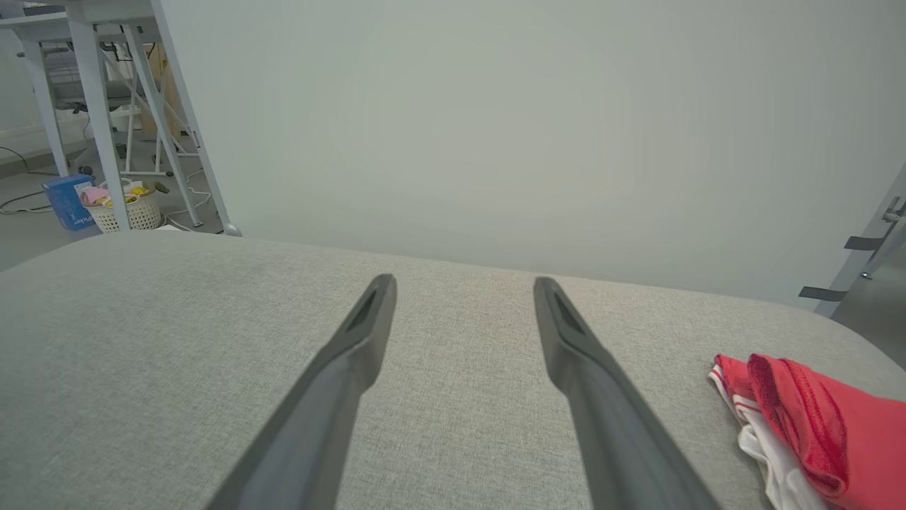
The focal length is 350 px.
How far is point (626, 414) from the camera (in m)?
0.064
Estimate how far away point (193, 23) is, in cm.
61.5
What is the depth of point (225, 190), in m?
0.784
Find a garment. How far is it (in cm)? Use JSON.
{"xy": [800, 397], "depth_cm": 20.7}
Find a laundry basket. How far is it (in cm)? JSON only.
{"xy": [143, 210], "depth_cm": 134.5}
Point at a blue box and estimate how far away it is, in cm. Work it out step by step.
Position in the image: (64, 188)
Edges: (66, 176), (78, 229)
Size in the image = √((78 − 66)² + (229 − 176)²) = 54 px
Physical size ≈ 22.8 cm
Depth = focal length × physical size ÷ size in the image = 350 × 22.8 ÷ 54 = 147.8 cm
